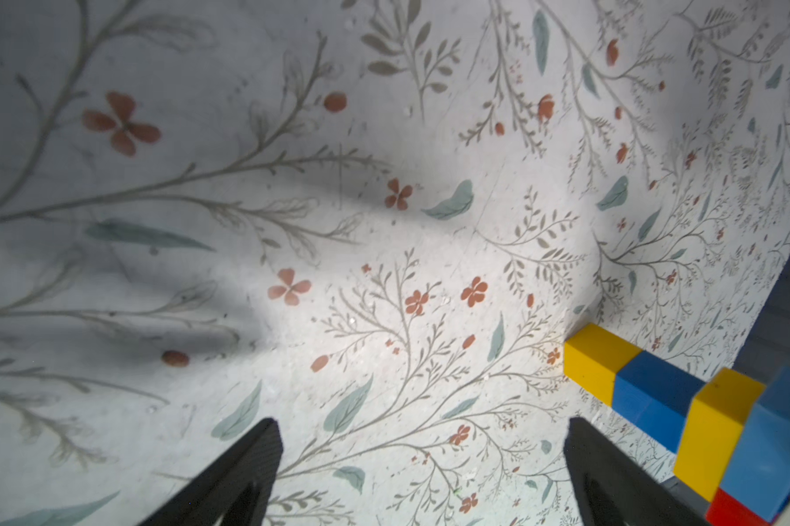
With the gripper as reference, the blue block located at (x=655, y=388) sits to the right.
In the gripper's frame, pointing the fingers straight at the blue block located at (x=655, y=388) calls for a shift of 14.2 cm to the right and 5.5 cm down.
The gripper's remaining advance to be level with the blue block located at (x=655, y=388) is 6.5 cm.
